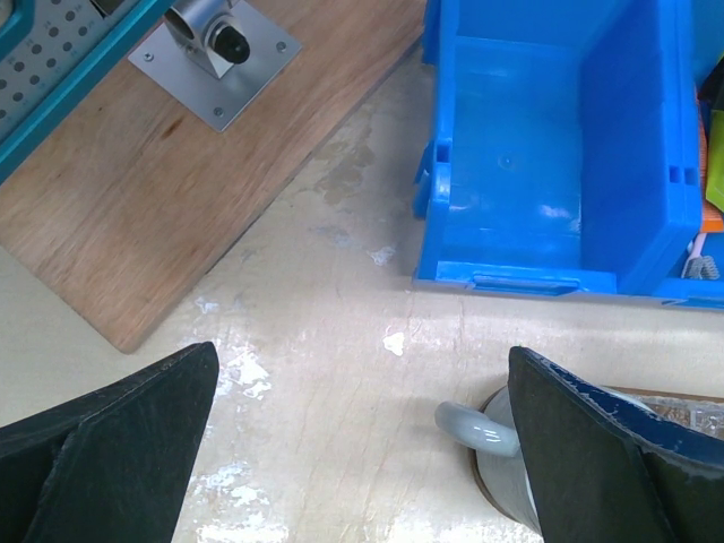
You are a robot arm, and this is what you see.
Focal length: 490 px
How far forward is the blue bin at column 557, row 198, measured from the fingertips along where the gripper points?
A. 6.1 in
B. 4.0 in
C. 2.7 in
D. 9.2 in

D.

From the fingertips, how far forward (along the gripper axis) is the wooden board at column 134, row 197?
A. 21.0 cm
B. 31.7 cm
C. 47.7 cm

A.

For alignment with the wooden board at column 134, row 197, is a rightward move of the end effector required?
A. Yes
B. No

B.

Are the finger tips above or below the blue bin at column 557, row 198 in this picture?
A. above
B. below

B.

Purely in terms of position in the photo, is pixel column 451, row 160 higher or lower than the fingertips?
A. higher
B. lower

A.

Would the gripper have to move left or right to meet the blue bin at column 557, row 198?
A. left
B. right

B.

